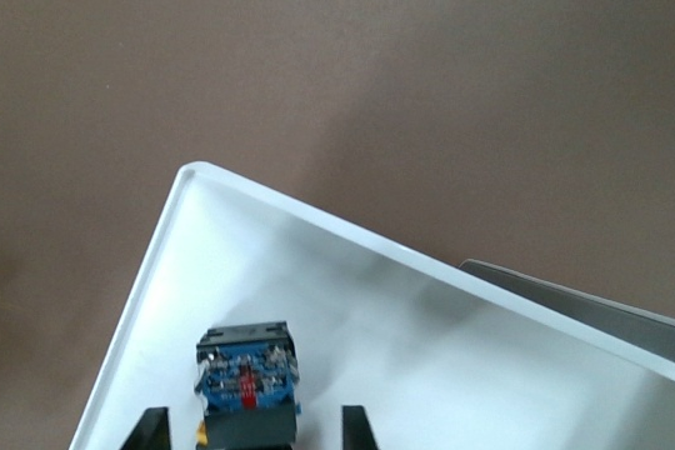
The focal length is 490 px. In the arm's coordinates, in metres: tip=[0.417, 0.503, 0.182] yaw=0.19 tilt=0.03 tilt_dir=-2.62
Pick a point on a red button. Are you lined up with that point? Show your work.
Red button: at (249, 403)
Spot straight below the gripper: (256, 417)
Gap right in the image: about -0.002 m
Gap up in the image: about 0.004 m
Image right, in the arm's axes = (cos(yaw), sin(yaw)) = (cos(0.19), sin(0.19)) = (0.982, 0.189)
Image up, in the arm's axes = (-sin(yaw), cos(yaw)) = (-0.189, 0.982)
Move = gap right * image right + gap up * image up = -0.002 * (0.982, 0.189) + 0.004 * (-0.189, 0.982) = (-0.003, 0.004) m
Target = tip + move = (0.417, 0.503) + (-0.003, 0.004) = (0.414, 0.507) m
Distance to move = sqrt((-0.003)^2 + 0.004^2) = 0.005 m
Lined up (within 0.02 m)? 0.005 < 0.02, so yes
